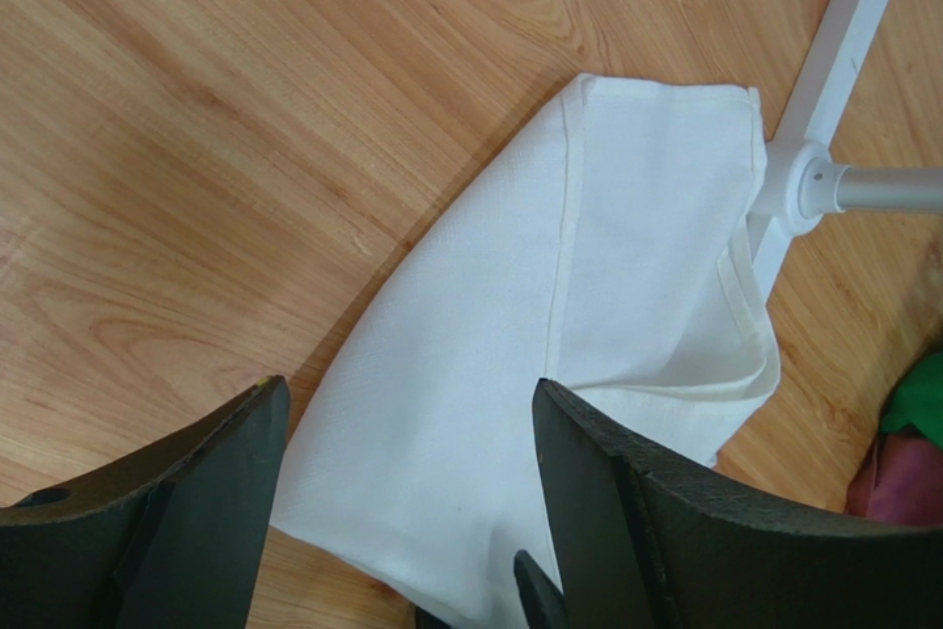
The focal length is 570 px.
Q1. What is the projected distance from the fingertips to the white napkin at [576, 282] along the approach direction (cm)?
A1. 11.8

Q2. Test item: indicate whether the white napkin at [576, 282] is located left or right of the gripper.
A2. right

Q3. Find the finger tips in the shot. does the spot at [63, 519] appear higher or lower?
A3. lower

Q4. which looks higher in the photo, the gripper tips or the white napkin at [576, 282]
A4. the white napkin at [576, 282]

